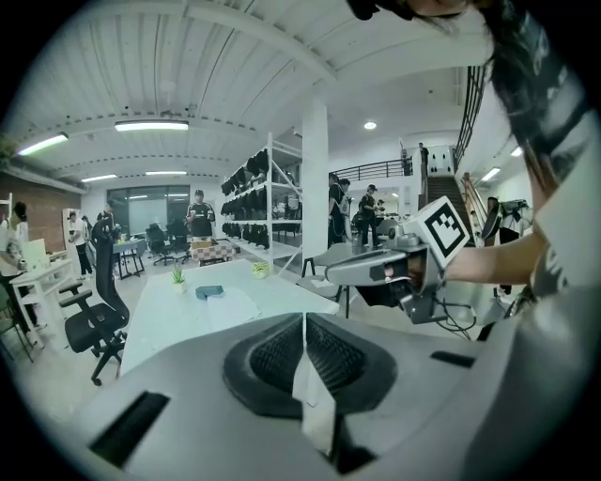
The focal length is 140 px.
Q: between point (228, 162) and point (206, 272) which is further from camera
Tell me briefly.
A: Point (228, 162), it's more distant.
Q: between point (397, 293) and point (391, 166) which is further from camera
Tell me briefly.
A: Point (391, 166), it's more distant.
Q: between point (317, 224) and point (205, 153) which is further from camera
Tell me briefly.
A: Point (205, 153), it's more distant.
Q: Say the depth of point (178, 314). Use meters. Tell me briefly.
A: It's about 0.35 metres away.
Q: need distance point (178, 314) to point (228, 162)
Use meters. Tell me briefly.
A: Best guess: 4.85 metres.
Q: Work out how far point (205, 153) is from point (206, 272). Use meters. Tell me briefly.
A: Best guess: 4.00 metres.
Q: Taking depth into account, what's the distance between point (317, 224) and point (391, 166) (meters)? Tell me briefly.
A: It comes to 6.31 metres.
